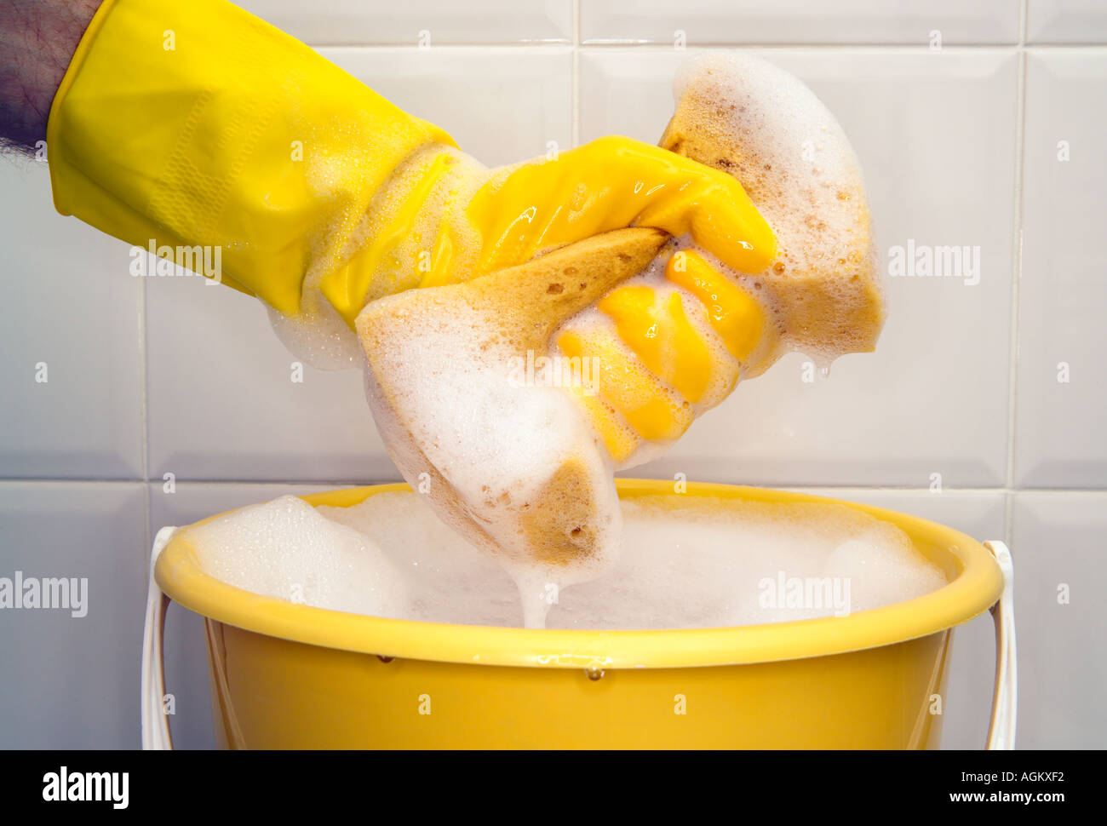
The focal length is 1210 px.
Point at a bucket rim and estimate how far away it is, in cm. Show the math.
Position in the image: (605, 645)
Edge pixels: (180, 605), (997, 598)
Span in pixels = sqrt((997 - 180)^2 + (605 - 598)^2) = 817 px
True span: about 26.5 cm
Depth = focal length * true span / span in pixels = 1210 * 26.5 / 817 = 39.2 cm
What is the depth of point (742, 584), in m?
0.538
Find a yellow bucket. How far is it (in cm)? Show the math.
Position in the image: (575, 666)
Edge pixels: (143, 672), (1006, 659)
Span in pixels = sqrt((1006 - 143)^2 + (672 - 659)^2) = 863 px
True span: about 28.3 cm
Depth = focal length * true span / span in pixels = 1210 * 28.3 / 863 = 39.7 cm
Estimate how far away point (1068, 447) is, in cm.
67.0
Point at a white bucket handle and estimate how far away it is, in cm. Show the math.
Position in the image: (162, 719)
Edge pixels: (142, 667), (1012, 653)
Span in pixels = sqrt((1012 - 142)^2 + (667 - 653)^2) = 870 px
True span: about 33.6 cm
Depth = focal length * true span / span in pixels = 1210 * 33.6 / 870 = 46.7 cm
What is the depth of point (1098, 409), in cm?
66.8
